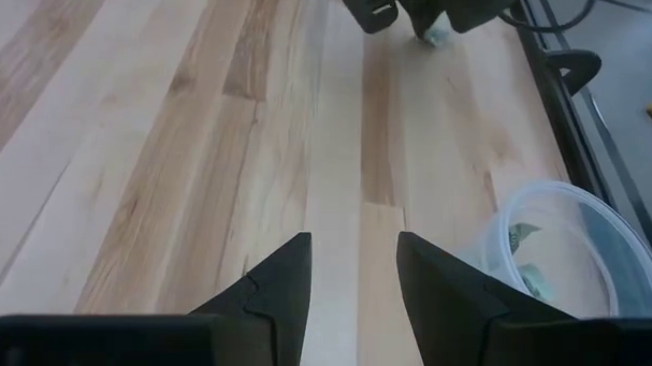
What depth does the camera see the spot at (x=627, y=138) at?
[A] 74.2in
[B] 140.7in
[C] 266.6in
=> A
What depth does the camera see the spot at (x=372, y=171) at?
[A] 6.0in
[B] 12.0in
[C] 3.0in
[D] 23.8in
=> B
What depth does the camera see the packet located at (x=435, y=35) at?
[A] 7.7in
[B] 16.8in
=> B
